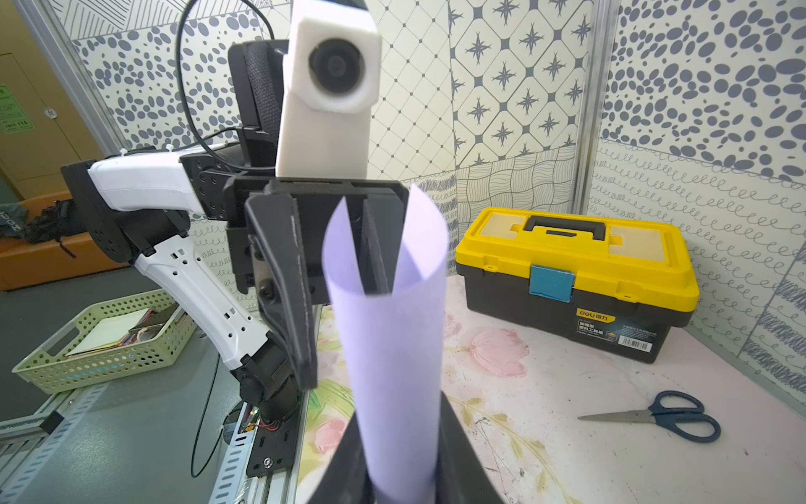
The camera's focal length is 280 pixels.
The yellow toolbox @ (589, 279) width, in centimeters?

About 21.7 cm

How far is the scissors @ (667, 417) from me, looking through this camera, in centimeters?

About 40.2 cm

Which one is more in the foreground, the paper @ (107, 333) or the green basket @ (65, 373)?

The green basket

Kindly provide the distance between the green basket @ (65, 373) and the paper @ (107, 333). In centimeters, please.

About 11.4 cm

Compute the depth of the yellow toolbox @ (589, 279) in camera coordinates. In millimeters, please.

About 446 mm

